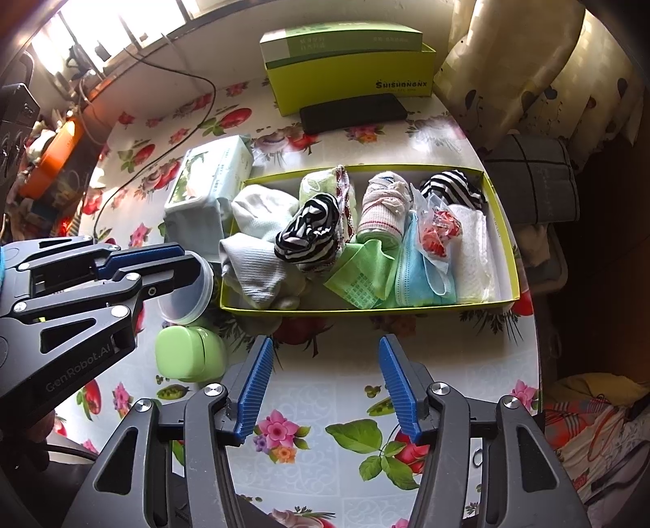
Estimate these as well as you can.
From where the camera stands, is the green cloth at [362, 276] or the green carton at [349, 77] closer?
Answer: I'd say the green cloth.
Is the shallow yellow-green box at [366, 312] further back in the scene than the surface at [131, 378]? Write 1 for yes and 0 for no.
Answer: 0
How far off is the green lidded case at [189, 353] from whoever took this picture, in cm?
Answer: Estimated at 18.2 centimeters.
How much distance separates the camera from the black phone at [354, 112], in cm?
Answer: About 32.4 centimeters from the camera.
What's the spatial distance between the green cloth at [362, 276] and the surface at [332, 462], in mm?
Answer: Roughly 178 millimeters in a straight line.
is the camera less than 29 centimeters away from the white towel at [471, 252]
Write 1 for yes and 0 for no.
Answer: 1
